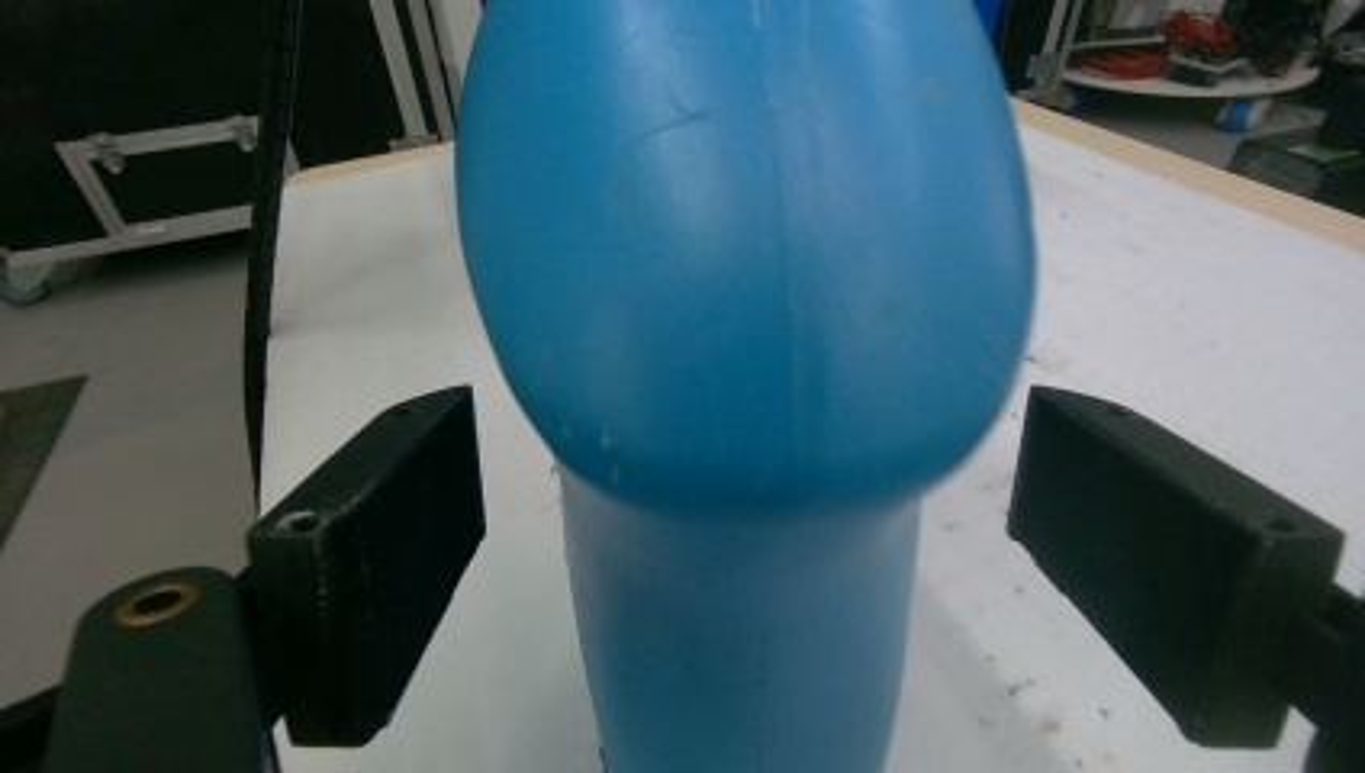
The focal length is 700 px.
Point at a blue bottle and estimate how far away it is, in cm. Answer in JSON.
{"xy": [745, 233], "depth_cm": 4.6}
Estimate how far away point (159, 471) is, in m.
1.261
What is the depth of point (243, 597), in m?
0.064
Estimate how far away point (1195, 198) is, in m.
0.398
